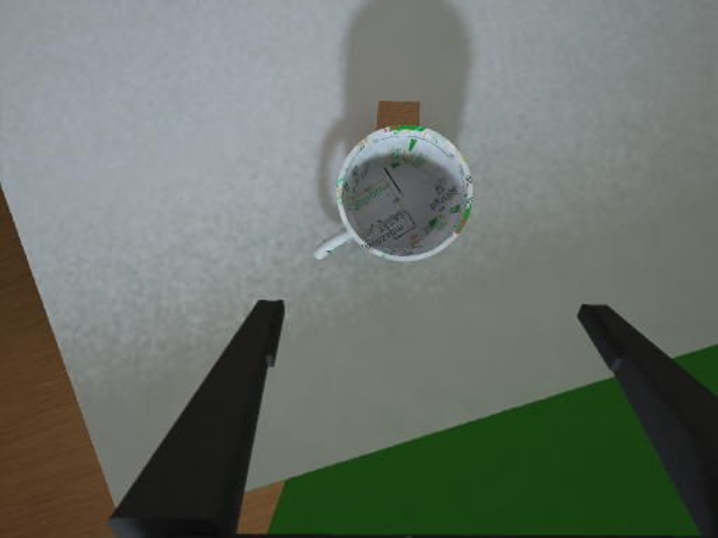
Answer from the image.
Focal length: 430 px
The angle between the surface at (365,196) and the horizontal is 0°.
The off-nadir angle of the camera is 3°.
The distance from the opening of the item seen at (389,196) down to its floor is 9.0cm.
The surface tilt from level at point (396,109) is 1°.
